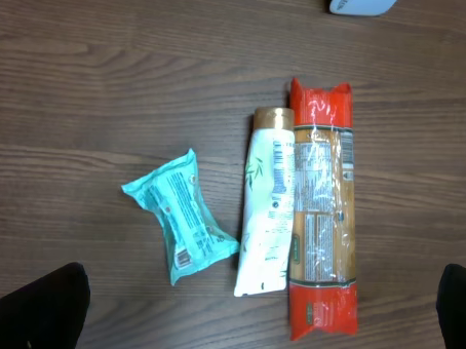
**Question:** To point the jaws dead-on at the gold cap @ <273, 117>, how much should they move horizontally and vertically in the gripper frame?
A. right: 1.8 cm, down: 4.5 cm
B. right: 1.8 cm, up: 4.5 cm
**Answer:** A

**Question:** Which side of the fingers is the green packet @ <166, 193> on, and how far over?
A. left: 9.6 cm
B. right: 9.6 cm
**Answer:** A

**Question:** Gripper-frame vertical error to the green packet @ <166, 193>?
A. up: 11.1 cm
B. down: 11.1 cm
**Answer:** B

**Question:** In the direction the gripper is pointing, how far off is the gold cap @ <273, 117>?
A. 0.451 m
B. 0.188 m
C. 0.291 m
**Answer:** C

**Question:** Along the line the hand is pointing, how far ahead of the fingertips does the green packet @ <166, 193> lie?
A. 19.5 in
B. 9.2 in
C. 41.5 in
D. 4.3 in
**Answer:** B

